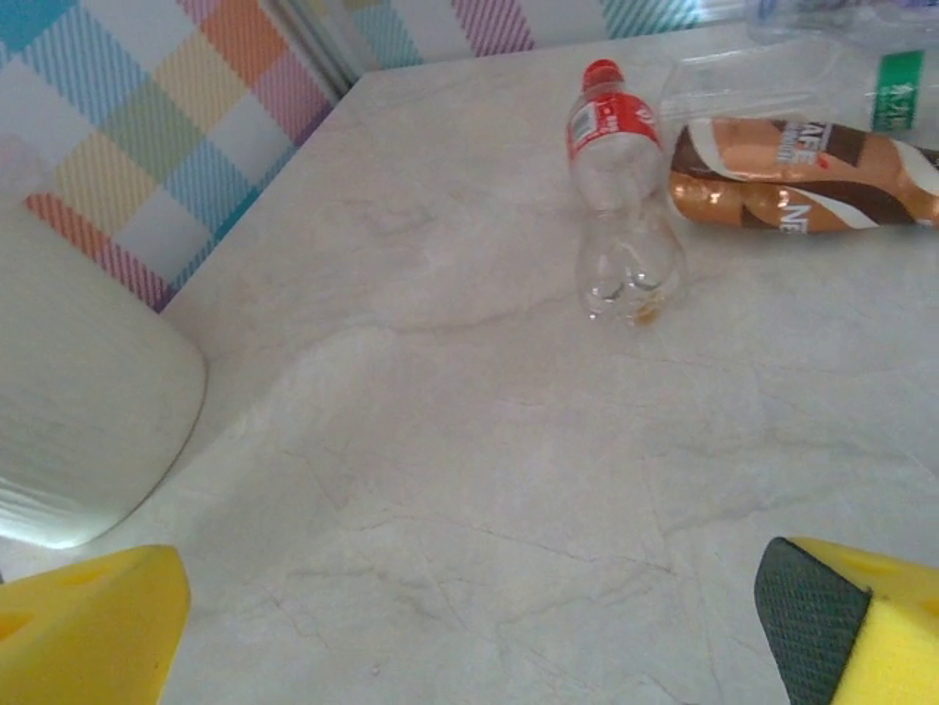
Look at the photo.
1. Forward distance along the approach axis, fingertips to the green label at (x=898, y=81)?
26.7 cm
2. For alignment with the green label at (x=898, y=81), would you move the gripper left or right?
Right
3. What's the gripper-frame vertical offset between the gripper's line and the green label at (x=898, y=81)?
Up by 6.8 cm
